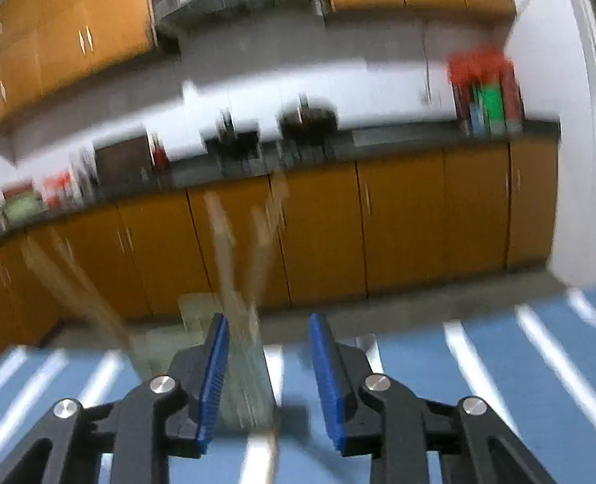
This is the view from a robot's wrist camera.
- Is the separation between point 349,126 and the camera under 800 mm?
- No
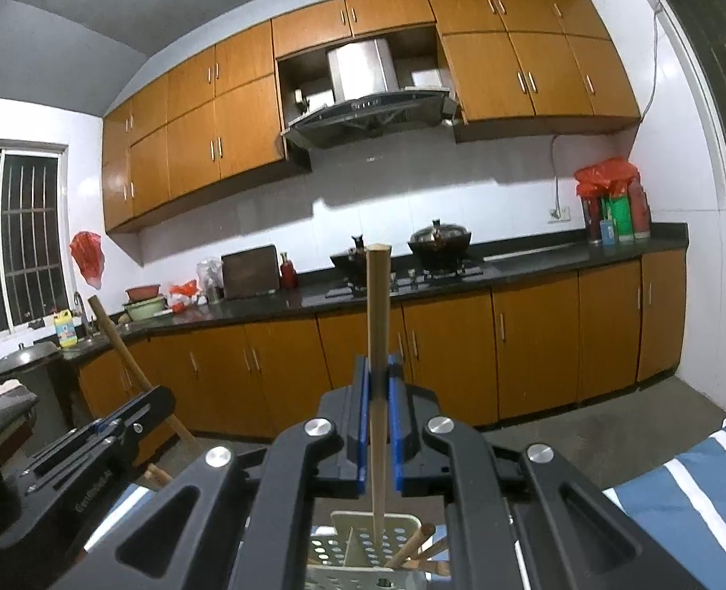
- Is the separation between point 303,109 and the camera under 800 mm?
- No
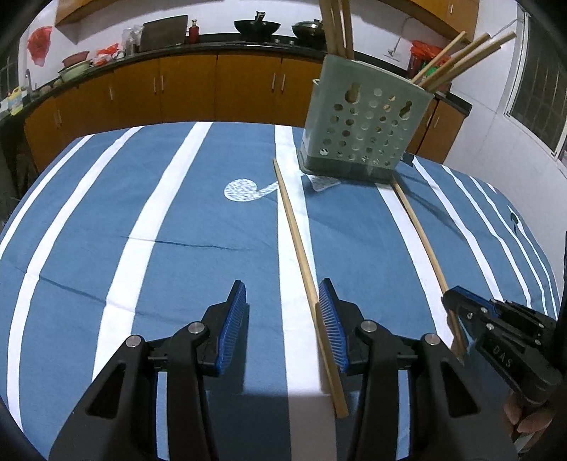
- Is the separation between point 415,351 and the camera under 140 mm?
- Yes
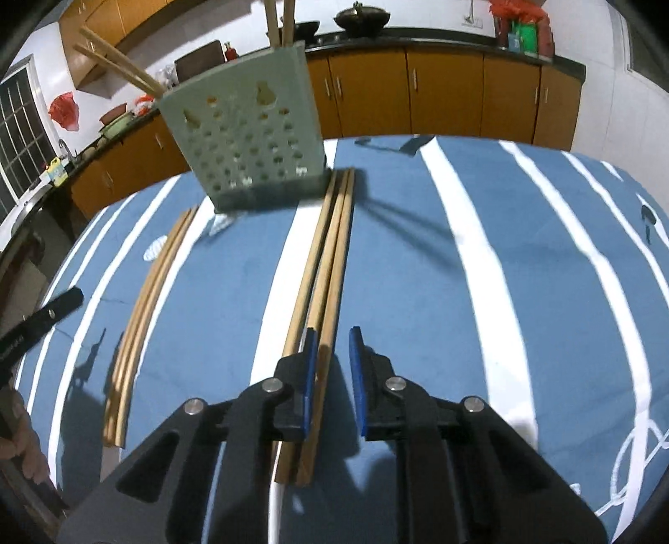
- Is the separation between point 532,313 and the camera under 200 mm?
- Yes
